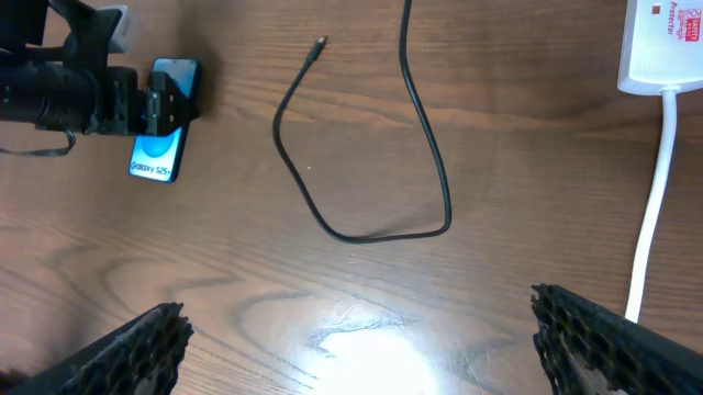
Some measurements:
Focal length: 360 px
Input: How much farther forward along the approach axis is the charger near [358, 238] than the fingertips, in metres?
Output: 0.231 metres
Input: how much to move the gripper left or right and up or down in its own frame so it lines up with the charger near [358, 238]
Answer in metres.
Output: 0.009 metres to the right / 0.114 metres down
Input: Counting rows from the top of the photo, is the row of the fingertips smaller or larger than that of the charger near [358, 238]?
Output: larger
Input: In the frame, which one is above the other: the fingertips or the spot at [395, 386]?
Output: the fingertips
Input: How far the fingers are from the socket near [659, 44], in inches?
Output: 13.1 inches
